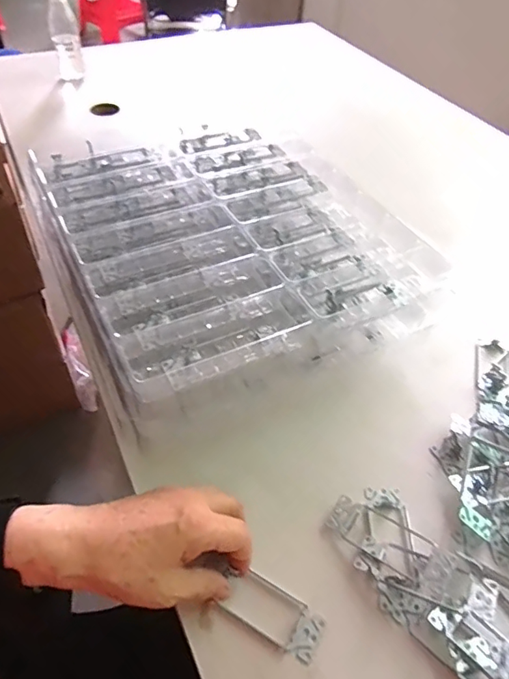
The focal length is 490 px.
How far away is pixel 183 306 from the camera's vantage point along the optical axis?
0.477 metres

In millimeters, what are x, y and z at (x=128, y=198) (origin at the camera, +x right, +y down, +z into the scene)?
(-146, -163, 566)

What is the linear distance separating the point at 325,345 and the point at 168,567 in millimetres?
245

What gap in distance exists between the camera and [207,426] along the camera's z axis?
0.458m

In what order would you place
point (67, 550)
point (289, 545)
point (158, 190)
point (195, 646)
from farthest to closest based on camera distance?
point (158, 190), point (289, 545), point (195, 646), point (67, 550)

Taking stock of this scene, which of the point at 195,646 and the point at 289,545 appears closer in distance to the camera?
the point at 195,646

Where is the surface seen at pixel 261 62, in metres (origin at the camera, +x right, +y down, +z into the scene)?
(0.021, -0.763, 1.344)

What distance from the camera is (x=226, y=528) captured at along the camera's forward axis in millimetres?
360

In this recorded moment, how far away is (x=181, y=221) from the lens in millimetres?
557

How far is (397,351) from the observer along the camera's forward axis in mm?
546

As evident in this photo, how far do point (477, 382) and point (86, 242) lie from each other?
45.8 cm

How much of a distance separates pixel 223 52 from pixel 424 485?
1.238 metres

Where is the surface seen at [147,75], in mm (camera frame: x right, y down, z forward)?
(-260, -643, 1186)

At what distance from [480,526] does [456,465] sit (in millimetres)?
70

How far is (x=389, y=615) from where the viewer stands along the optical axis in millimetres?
395

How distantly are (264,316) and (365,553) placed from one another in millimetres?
226

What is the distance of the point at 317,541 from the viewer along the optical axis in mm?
433

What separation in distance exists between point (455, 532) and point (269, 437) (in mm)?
184

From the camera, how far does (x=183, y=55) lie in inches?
49.09

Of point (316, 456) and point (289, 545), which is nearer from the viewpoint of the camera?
point (289, 545)

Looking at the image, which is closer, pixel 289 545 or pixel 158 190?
pixel 289 545

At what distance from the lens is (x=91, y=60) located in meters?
1.086

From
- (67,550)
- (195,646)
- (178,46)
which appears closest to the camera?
(67,550)
